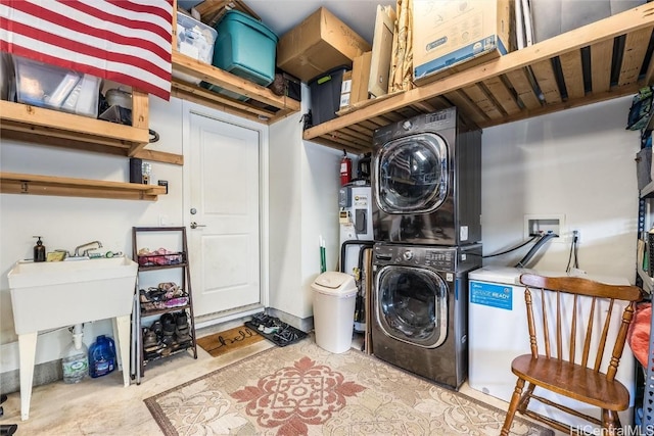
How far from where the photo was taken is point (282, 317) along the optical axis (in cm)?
298

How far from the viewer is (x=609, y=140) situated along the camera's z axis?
6.08 feet

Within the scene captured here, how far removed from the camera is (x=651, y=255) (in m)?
1.20

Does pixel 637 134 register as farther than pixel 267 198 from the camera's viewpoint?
No

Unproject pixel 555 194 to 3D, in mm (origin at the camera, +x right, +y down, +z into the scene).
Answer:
(1714, -176, 2049)

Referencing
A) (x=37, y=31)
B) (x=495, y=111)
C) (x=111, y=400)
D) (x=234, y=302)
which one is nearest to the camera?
(x=37, y=31)

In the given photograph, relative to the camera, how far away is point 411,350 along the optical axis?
78.2 inches

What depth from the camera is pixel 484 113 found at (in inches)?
85.8

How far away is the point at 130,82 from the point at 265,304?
240 cm

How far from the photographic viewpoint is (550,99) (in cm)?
194

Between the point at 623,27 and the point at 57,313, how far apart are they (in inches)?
125

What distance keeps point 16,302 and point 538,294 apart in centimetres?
291

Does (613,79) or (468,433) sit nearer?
(468,433)

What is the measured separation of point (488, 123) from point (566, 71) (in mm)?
754

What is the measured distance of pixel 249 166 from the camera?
3.06 metres

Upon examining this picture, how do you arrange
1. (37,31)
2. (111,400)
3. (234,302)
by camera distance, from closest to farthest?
(37,31) → (111,400) → (234,302)

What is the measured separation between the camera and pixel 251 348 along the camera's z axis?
2.40m

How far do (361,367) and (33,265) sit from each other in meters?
2.35

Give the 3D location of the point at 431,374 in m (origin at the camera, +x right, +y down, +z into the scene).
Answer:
(0.72, 1.08, 1.89)

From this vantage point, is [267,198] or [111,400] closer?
[111,400]

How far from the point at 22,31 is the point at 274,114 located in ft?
6.07

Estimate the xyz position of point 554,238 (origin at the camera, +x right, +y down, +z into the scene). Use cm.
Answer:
(170, 15, 204)

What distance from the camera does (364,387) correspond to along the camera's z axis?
1843mm
